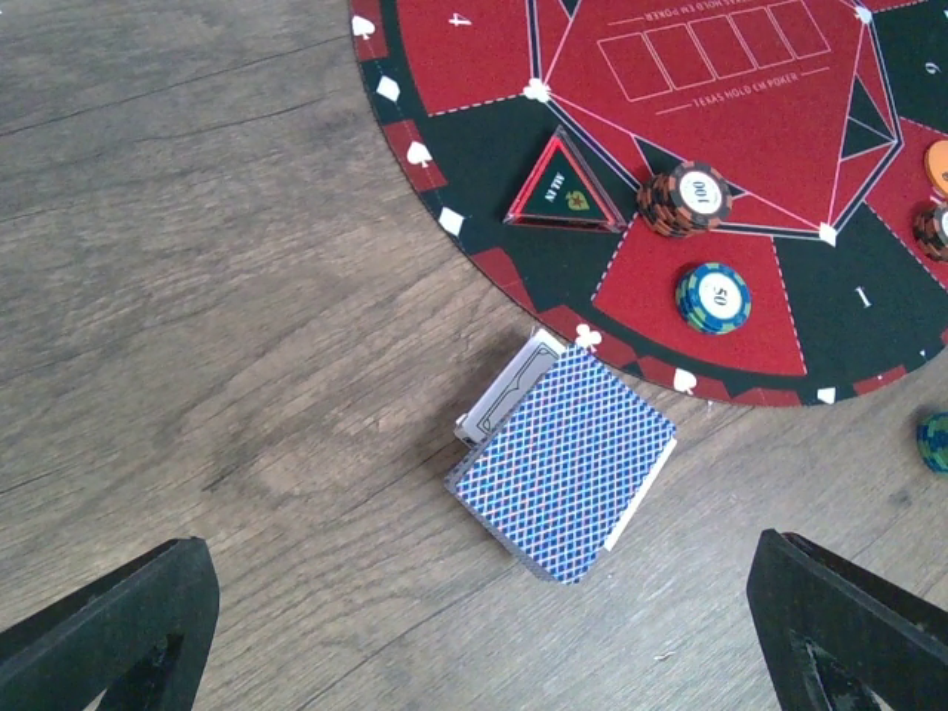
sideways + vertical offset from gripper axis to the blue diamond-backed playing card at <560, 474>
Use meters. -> It's 0.033 meters to the right and 0.076 meters down.
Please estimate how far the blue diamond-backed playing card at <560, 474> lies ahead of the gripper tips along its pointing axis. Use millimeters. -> The blue diamond-backed playing card at <560, 474>: 132 millimeters.
